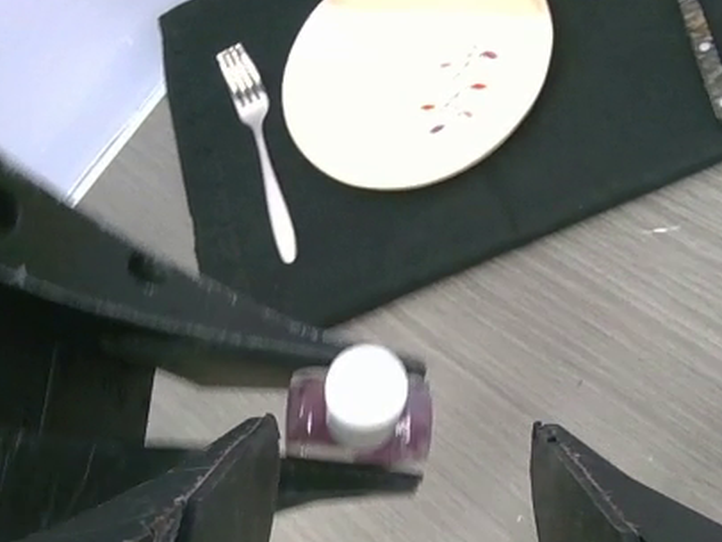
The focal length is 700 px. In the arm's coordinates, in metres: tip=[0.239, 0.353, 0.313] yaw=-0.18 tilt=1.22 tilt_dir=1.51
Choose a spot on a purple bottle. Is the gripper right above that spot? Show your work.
Purple bottle: at (357, 410)
Going straight down, the gripper lands at: (399, 441)
Gap right in the image ≈ 0.000 m
Gap up in the image ≈ 0.001 m
Image right, in the arm's axes = (cos(yaw), sin(yaw)) = (cos(-0.18), sin(-0.18)) = (0.984, -0.179)
Image up, in the arm's axes = (-sin(yaw), cos(yaw)) = (0.179, 0.984)
Move = gap right · image right + gap up · image up = 0.000 · (0.984, -0.179) + 0.001 · (0.179, 0.984) = (0.000, 0.001) m
New position = tip + move = (0.239, 0.353) + (0.000, 0.001) = (0.239, 0.354) m
Distance to move = √(0.000² + 0.001²) = 0.001 m
Lined up (within 0.02 m)? 0.001 < 0.02, so yes
